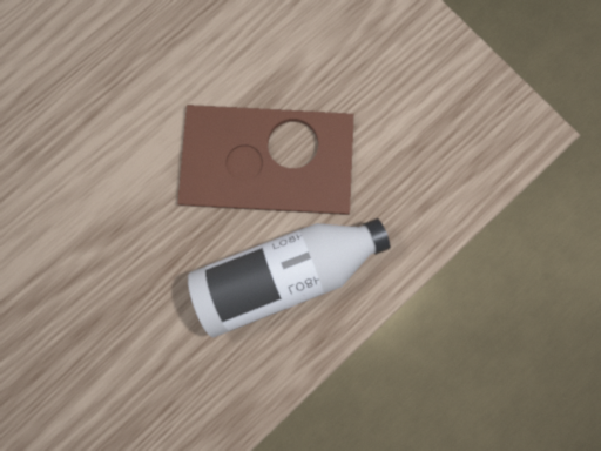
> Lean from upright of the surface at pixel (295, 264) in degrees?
86°
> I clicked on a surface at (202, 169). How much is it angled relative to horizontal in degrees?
0°
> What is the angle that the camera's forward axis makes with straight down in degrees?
6°
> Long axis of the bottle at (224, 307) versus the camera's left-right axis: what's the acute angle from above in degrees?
21°
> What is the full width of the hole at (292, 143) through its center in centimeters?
4.9 cm
